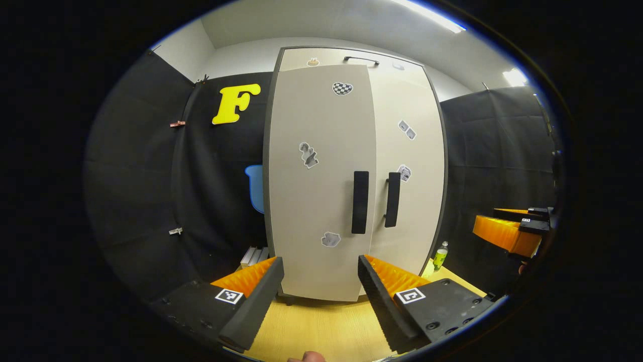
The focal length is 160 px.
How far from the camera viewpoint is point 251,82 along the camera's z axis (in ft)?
2.798

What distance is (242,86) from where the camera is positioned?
0.840 meters

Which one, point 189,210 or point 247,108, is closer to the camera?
point 189,210

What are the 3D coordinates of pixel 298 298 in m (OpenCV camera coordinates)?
(-0.094, 0.544, 0.498)

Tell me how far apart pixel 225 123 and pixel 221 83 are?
413 mm

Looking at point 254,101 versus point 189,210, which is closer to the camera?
point 189,210

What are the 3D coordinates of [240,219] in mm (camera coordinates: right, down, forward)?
(-511, 268, 906)

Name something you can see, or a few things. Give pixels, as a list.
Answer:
- green bottle [439, 255]
- beige shoe cabinet [402, 126]

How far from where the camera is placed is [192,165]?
2.515 ft

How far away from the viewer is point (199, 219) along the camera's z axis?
2.555 ft

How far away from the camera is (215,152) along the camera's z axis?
2.742 ft

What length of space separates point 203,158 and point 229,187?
0.280m

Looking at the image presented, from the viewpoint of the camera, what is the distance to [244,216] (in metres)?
0.917

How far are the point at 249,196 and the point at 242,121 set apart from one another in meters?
0.543

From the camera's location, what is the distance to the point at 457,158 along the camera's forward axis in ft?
3.023

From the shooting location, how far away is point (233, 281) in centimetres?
8.7

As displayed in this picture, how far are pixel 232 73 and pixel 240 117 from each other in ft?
1.627
